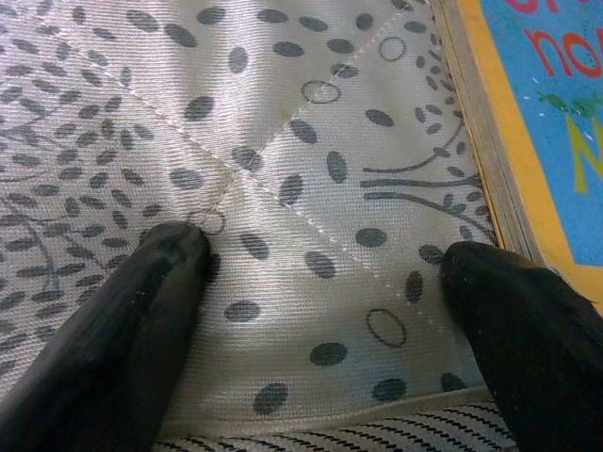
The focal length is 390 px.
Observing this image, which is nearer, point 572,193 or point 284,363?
point 284,363

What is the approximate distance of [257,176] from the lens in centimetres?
10.0

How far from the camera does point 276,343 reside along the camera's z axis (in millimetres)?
86

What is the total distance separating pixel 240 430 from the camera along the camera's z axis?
0.080 metres

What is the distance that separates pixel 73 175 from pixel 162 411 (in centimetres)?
5.9

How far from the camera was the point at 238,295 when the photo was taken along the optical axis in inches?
3.56

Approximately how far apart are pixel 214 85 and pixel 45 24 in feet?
0.159

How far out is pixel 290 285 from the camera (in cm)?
9.0

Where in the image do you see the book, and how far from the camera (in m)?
(546, 103), 0.123 m

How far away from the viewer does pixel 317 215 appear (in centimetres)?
9.9

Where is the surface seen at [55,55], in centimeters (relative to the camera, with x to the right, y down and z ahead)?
(-6.7, -4.6, 10.2)

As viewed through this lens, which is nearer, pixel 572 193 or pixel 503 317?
pixel 503 317

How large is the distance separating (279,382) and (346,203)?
47mm

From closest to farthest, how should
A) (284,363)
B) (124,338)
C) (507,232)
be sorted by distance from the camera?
(124,338)
(284,363)
(507,232)

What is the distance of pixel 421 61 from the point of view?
12.2cm

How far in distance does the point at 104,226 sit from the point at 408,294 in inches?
3.01

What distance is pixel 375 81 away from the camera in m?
0.116

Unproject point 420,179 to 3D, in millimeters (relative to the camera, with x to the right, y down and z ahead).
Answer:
(33, -13, 109)
